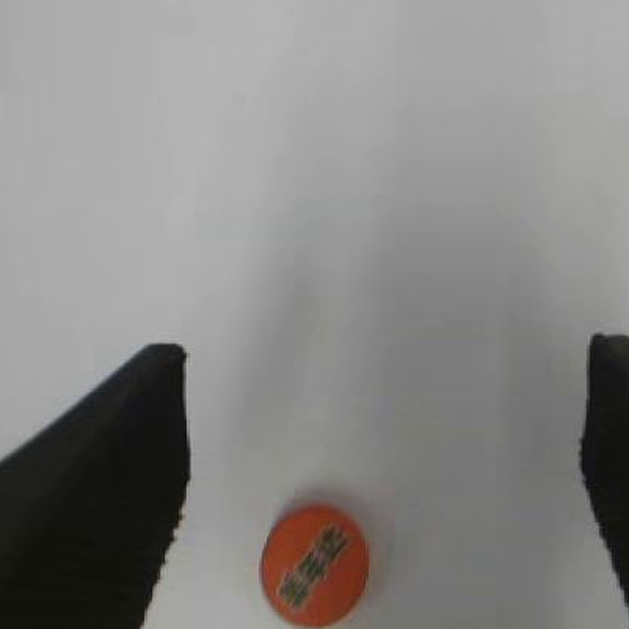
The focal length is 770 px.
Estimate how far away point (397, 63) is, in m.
0.259
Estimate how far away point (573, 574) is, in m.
0.220
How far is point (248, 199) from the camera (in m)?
0.242
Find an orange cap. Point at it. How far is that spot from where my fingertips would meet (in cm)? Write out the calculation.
Where the fingertips would meet: pixel (391, 402), depth: about 12.1 cm
Orange cap: pixel (312, 568), depth: about 20.1 cm
Forward = object depth - fingertip depth = 20.1 - 12.1 = 8.0 cm
Right of the fingertips: about -2.1 cm
Down from the fingertips: about 6.0 cm
Straight-line distance = sqrt(forward^2 + right^2 + down^2) = sqrt(8.0^2 + (-2.1)^2 + 6.0^2) = 10.2 cm
